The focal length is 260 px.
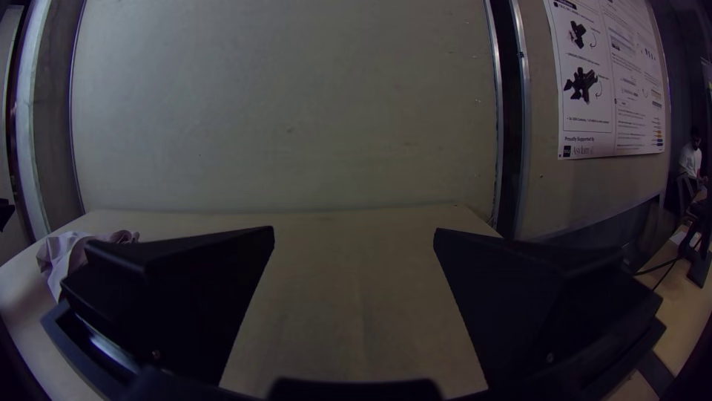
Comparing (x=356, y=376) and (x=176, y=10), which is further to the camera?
(x=176, y=10)

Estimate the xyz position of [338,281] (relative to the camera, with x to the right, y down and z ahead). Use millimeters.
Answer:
(-21, 146, 308)

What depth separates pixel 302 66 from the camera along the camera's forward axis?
0.523m

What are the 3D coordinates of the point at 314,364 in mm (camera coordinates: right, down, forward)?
(-36, 174, 177)

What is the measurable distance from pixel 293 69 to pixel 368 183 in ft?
1.005

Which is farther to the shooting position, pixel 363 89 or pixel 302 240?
pixel 363 89

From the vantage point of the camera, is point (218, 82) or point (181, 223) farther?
point (218, 82)

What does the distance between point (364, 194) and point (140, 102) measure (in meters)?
0.693

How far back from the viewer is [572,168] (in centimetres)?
55.6

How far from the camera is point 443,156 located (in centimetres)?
56.1

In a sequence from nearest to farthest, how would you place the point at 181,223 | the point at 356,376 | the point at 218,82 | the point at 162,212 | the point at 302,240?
1. the point at 356,376
2. the point at 302,240
3. the point at 181,223
4. the point at 218,82
5. the point at 162,212

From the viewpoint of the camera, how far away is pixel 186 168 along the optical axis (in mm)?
564

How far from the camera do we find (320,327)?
226mm

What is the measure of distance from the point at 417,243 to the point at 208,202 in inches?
20.20

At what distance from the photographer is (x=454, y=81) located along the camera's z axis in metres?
0.530

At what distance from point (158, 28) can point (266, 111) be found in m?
0.467

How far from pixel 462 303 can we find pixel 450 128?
524mm

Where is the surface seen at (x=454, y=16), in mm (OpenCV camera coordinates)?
(239, -367, 499)

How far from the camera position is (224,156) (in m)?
0.558

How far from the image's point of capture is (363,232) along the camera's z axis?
452 mm

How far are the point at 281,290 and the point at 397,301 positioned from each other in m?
0.143

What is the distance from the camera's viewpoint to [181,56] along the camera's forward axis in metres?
0.509

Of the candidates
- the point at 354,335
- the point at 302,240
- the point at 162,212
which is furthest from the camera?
the point at 162,212
